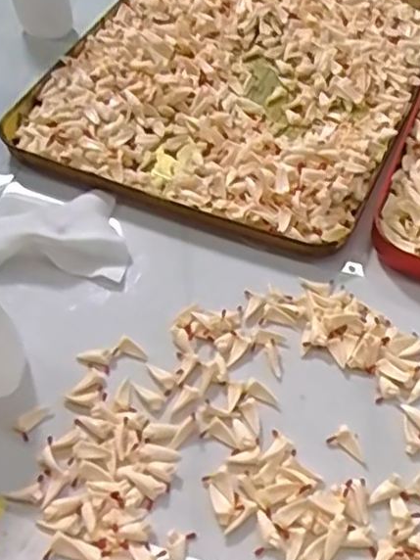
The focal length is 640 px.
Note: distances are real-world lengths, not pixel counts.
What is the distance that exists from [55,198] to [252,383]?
0.146m

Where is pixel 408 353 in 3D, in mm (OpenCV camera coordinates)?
(88, 33, 278)

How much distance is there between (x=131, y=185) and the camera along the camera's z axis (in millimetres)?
339

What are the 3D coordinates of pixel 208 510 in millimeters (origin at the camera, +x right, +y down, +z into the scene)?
(-1, 88, 245)

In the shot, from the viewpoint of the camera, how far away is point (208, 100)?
1.231ft

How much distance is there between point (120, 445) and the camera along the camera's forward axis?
0.259 metres

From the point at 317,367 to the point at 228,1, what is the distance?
0.270 m

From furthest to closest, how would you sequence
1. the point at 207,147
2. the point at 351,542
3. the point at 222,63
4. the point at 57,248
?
the point at 222,63, the point at 207,147, the point at 57,248, the point at 351,542

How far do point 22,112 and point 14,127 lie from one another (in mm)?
12

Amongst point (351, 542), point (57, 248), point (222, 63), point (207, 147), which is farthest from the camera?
point (222, 63)

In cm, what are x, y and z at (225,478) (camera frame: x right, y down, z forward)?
(0.6, 7.7, 25.0)

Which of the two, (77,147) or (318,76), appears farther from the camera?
(318,76)

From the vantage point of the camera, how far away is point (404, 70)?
15.15 inches

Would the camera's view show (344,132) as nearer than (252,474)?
No

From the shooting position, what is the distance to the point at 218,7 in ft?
1.401

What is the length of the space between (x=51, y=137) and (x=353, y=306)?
185 mm

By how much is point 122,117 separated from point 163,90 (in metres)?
0.033

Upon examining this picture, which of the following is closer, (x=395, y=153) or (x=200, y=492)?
(x=200, y=492)

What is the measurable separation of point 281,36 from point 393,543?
31.7cm

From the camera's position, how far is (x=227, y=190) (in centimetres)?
33.6

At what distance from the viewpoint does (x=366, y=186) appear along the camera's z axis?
332mm

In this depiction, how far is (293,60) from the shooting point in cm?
40.7

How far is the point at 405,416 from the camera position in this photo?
264 millimetres
